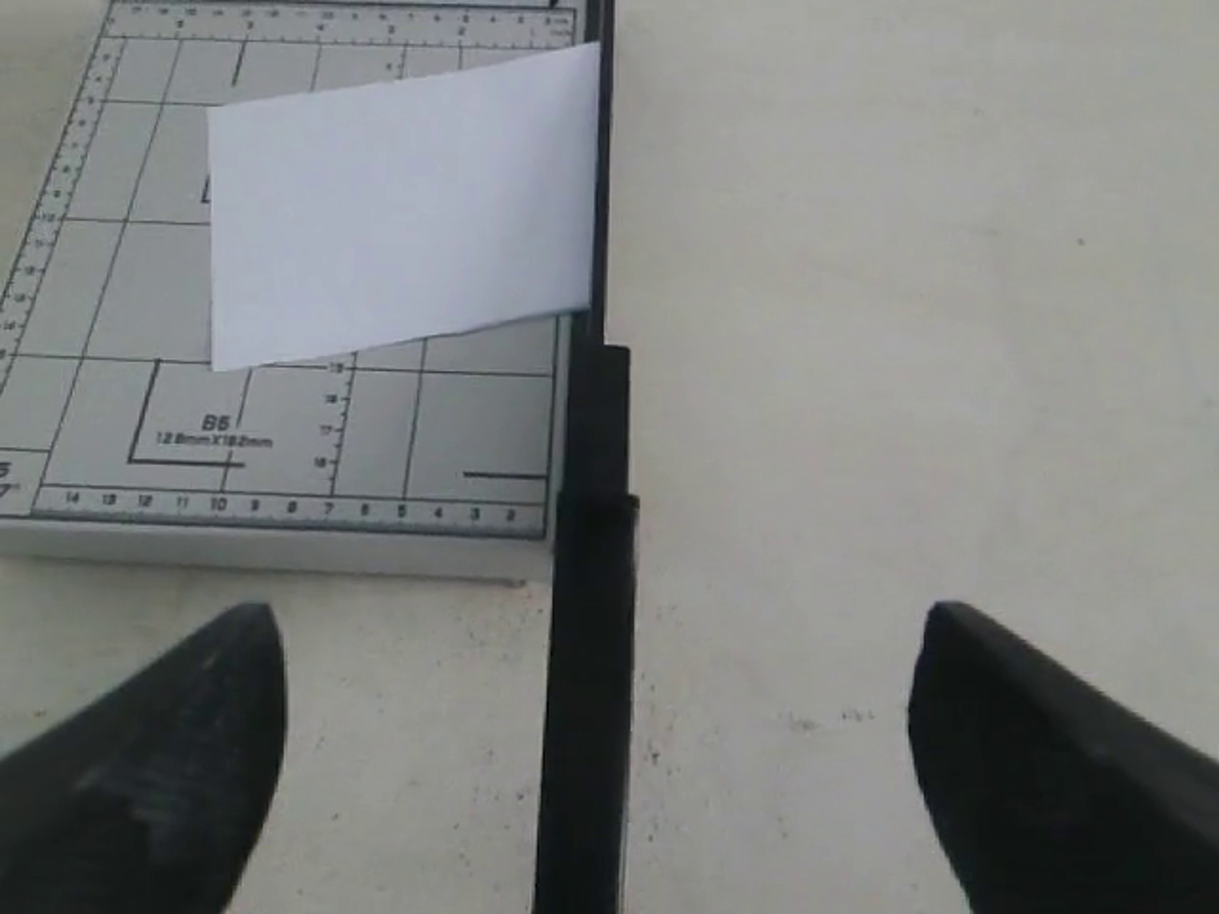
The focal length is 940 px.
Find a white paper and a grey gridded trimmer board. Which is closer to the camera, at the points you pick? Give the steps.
White paper: pixel (416, 208), depth ~ 30.4 cm
Grey gridded trimmer board: pixel (404, 457), depth ~ 26.4 cm
Compare the depths: 26.4 < 30.4
Closer to the camera: grey gridded trimmer board
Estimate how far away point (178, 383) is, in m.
0.276
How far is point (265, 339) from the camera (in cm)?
28.2
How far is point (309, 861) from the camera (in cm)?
25.3
